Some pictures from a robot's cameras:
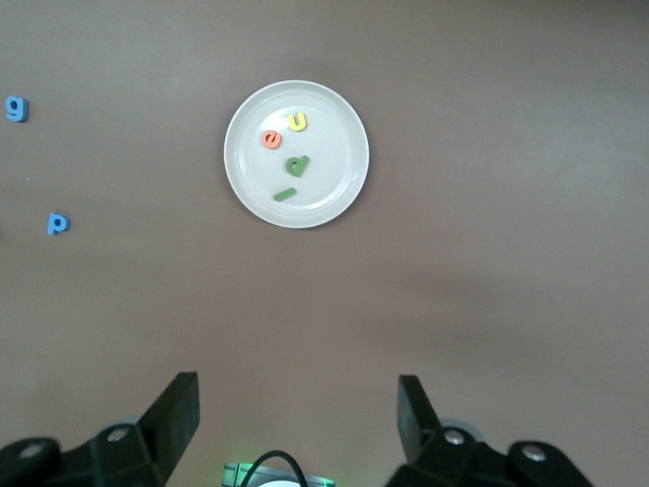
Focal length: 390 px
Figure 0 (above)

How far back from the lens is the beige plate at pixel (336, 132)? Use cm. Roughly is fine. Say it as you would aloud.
Fifty-five centimetres.
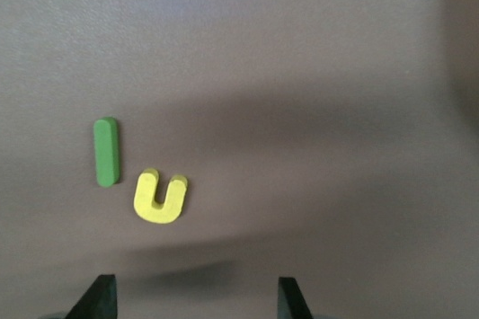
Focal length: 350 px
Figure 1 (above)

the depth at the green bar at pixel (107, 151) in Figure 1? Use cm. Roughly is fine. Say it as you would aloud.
Sixteen centimetres.
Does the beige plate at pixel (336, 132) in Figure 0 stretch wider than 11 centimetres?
Yes.
